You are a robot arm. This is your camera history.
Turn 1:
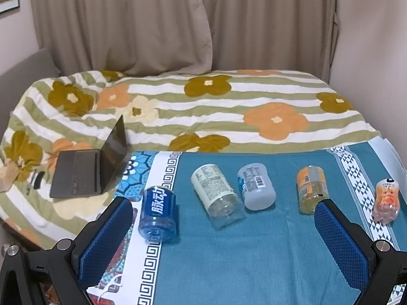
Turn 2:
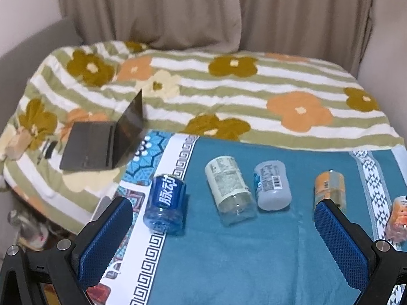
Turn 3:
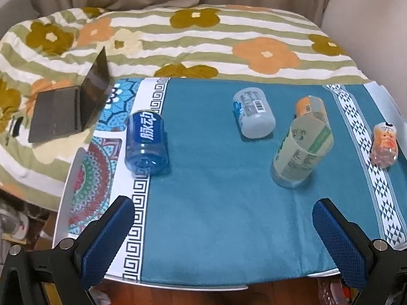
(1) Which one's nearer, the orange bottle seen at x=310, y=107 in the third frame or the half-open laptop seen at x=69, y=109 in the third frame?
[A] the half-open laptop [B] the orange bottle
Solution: B
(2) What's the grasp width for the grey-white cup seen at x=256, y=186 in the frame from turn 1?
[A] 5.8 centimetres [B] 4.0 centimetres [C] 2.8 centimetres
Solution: A
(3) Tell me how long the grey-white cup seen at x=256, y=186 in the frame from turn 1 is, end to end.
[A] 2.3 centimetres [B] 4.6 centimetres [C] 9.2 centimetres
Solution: C
